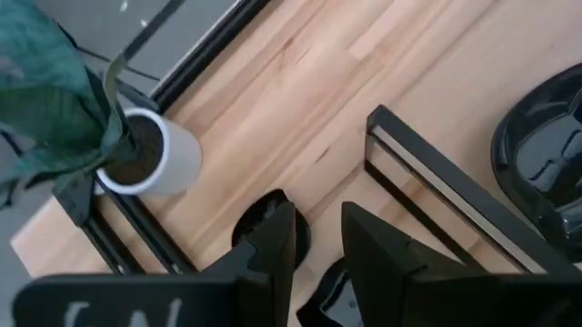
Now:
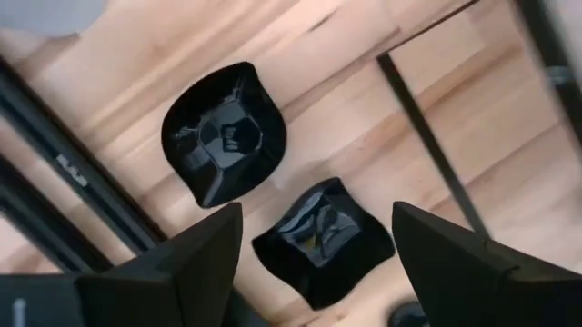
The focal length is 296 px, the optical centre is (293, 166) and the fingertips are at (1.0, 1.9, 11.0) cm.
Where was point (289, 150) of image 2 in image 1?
[316, 243]
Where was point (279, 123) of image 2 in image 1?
[304, 225]
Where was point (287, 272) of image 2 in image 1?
out of view
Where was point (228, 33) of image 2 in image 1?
[267, 173]
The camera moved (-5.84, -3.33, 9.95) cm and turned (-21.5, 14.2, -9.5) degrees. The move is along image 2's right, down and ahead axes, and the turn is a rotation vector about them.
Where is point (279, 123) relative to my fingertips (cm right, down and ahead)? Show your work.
Match in image 1: (304, 225)
Lens distortion: small
With the camera's turn undone = (304, 225) rotated by (21.5, -14.2, 9.5) degrees = (228, 107)
Shift in x = 228 - 279 = -51 px
Pixels from centre = 228 - 293 = -65 px
Depth = (focal length * move right - pixels from centre * move ahead) / shift = (296 * (-5.84) - (-65) * 9.95) / (-51) = (-1728.64 - (-646.75)) / (-51) = -1081.89 / (-51) = 21.2 cm
Right of the camera = (x - centre x) * depth / focal length = (279 - 293) * 21.2 / 296 = -1.0 cm
Down from the camera = (y - centre y) * depth / focal length = (123 - 166) * 21.2 / 296 = -3.1 cm
From the fingertips = (right, down, depth) - fingertips = (-1.0, -3.1, 21.2) - (1.0, 1.9, 11.0) = (-2.0, -5.0, 10.2) cm
Would closing now pinch that exact spot? no
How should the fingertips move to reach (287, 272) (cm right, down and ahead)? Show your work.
Match in image 1: out of view, so can't triangulate
Depth ≈ 23.6 cm
Right of the camera = (x - centre x) * depth / focal length = (287 - 293) * 23.6 / 296 = -0.5 cm
Down from the camera = (y - centre y) * depth / focal length = (272 - 166) * 23.6 / 296 = 8.5 cm
From the fingertips = (right, down, depth) - fingertips = (-0.5, 8.5, 23.6) - (1.0, 1.9, 11.0) = (-1.5, 6.6, 12.6) cm
Would closing now pinch that exact spot? no
